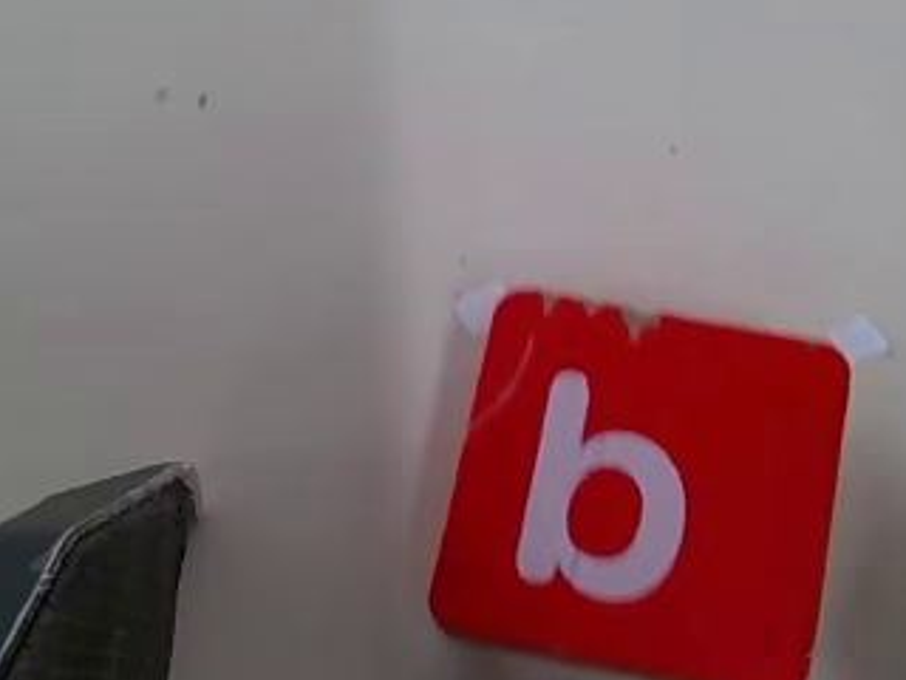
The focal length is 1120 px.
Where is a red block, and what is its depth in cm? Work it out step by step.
Pixel: (638, 528)
Edges: (463, 452), (829, 530)
Apparent size = √((829 - 463)² + (530 - 452)²) = 374 px
Actual size ≈ 3.1 cm
Distance from the camera = focal length × actual size / apparent size = 1120 × 3.1 / 374 = 9.3 cm
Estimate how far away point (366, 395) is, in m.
0.107
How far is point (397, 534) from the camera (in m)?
0.103
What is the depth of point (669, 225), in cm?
10.8
